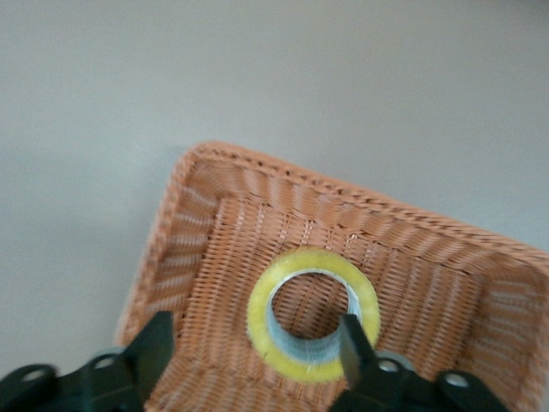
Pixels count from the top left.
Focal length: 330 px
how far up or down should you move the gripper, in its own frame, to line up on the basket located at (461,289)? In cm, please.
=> 3.2 centimetres down
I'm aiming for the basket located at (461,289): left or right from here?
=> right
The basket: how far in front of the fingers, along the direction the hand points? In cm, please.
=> 16.2 centimetres
